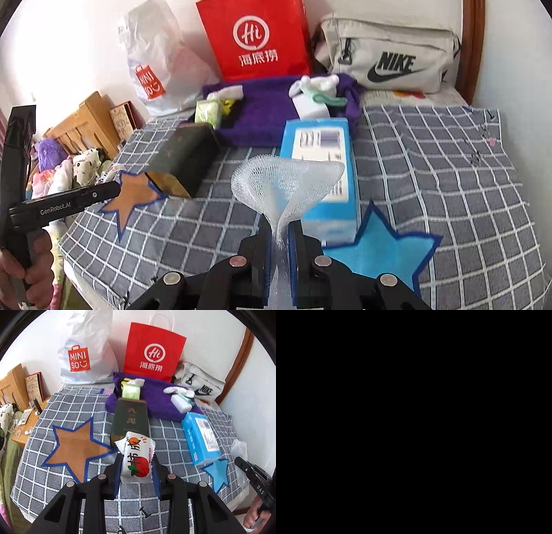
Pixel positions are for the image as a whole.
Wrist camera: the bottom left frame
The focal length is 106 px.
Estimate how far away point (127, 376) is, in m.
0.408
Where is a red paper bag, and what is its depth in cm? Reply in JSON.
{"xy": [153, 351], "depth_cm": 33.0}
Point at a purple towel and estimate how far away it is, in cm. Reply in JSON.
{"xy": [159, 403], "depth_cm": 37.6}
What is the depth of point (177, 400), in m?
0.369
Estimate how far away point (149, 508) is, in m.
0.177
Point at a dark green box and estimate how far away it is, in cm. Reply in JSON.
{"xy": [131, 420], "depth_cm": 22.6}
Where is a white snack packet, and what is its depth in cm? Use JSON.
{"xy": [136, 458], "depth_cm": 10.6}
